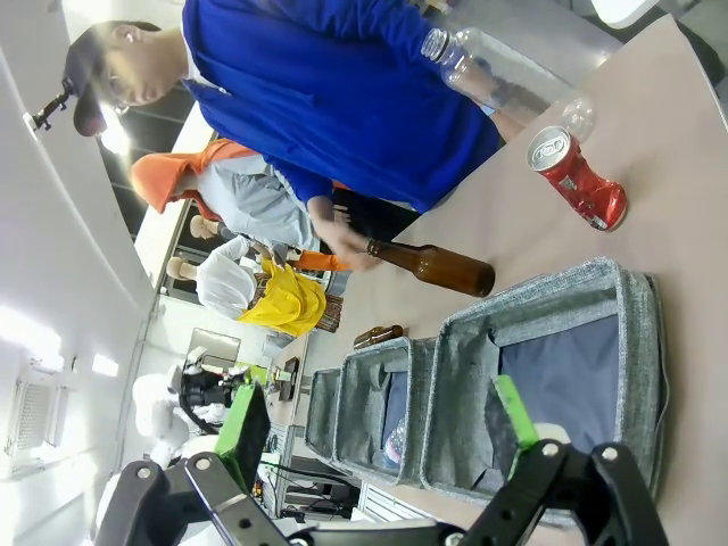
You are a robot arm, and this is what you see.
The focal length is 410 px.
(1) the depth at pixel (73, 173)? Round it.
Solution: The estimated depth of pixel (73, 173) from the camera is 230 cm.
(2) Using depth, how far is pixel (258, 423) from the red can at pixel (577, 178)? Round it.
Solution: The real-world distance between pixel (258, 423) and the red can at pixel (577, 178) is approximately 35 cm.
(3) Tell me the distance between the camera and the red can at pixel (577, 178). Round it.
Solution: Along the camera's viewing axis, the red can at pixel (577, 178) is 35 cm out.
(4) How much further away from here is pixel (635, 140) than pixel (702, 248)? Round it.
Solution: How much farther pixel (635, 140) is than pixel (702, 248) from the camera: 10 cm.
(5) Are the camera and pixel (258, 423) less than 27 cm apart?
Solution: yes
